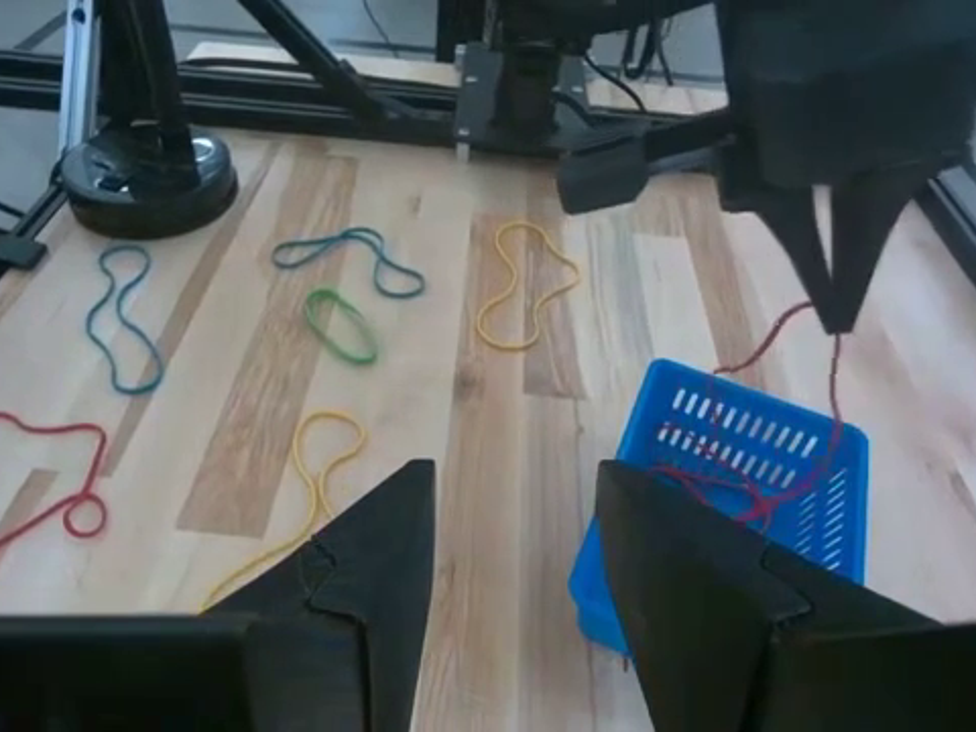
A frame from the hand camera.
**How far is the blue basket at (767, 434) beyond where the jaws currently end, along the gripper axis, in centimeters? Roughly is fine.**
About 22 centimeters.

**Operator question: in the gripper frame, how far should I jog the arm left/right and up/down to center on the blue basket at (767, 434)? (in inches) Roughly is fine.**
6 inches to the right, then 4 inches down.

